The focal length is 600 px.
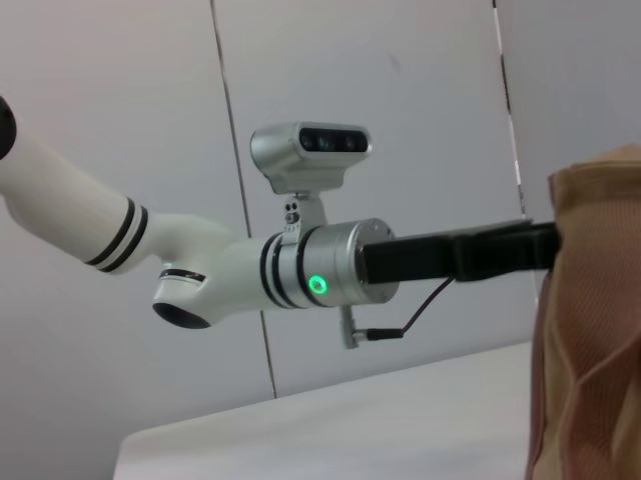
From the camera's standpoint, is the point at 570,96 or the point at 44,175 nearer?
the point at 44,175

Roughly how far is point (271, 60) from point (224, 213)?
0.699 ft

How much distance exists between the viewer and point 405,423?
25.29 inches

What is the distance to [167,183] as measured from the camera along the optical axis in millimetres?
784

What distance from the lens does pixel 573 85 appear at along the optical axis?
0.75 metres

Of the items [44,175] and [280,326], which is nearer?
[44,175]

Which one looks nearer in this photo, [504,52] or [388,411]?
[388,411]

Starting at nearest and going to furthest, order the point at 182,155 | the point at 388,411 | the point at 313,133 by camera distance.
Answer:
the point at 313,133 → the point at 388,411 → the point at 182,155

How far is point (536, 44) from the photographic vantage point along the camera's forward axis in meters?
0.80

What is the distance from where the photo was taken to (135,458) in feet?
2.19

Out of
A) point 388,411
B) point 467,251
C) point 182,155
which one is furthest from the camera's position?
point 182,155

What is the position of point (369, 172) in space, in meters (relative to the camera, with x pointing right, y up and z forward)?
(0.058, 0.096, 0.840)

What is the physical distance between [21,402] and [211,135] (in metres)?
0.40

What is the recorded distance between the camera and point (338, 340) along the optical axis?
838 mm

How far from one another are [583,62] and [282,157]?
483 mm

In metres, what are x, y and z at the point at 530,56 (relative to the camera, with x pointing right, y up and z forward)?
(0.270, 0.247, 0.815)

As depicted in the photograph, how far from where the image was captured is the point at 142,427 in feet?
2.53

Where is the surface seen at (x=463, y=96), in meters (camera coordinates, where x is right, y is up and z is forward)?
(0.192, 0.206, 0.862)

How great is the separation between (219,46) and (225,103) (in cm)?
7.3

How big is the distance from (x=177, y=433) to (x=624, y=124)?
2.069 ft

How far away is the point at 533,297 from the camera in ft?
2.97

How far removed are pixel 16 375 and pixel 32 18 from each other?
43.6cm

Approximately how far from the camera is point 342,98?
829 millimetres
